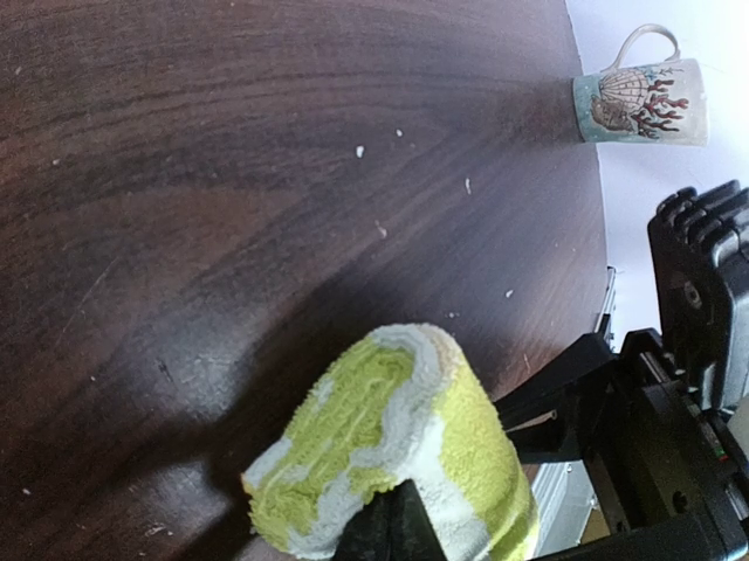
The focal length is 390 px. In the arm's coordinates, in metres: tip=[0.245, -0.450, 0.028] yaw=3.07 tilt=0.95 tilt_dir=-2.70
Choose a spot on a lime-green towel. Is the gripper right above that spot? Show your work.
Lime-green towel: at (399, 411)
Where the gripper would land: (331, 471)
Offset right in the picture ~ -0.006 m, after correcting for the viewing angle (in raw pixels, the point is right of the landing spot)
Offset up in the picture ~ 0.028 m
Picture right, in the arm's axes = (cos(yaw), sin(yaw)) = (cos(3.07), sin(3.07)) = (-0.997, 0.072)
Picture up, in the arm's axes = (-sin(yaw), cos(yaw)) = (-0.072, -0.997)
Move = offset right * picture right + offset up * picture up = -0.006 * (-0.997, 0.072) + 0.028 * (-0.072, -0.997) = (0.004, -0.028) m
Target = tip + move = (0.245, -0.450) + (0.004, -0.028) = (0.249, -0.478) m
Length of the move = sqrt(0.004**2 + (-0.028)**2) = 0.028 m
Lined up (within 0.02 m)? 0.028 >= 0.02, so no
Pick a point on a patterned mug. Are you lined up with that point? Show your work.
Patterned mug: at (651, 102)
Where the gripper would land: (331, 471)
Offset right in the picture ~ 0.309 m
Offset up in the picture ~ 0.233 m
Picture right, in the arm's axes = (cos(yaw), sin(yaw)) = (cos(3.07), sin(3.07)) = (-0.997, 0.072)
Picture up, in the arm's axes = (-sin(yaw), cos(yaw)) = (-0.072, -0.997)
Move = offset right * picture right + offset up * picture up = 0.309 * (-0.997, 0.072) + 0.233 * (-0.072, -0.997) = (-0.325, -0.210) m
Target = tip + move = (0.245, -0.450) + (-0.325, -0.210) = (-0.080, -0.660) m
Length of the move = sqrt((-0.325)**2 + (-0.210)**2) = 0.387 m
Lined up (within 0.02 m)? 0.387 >= 0.02, so no
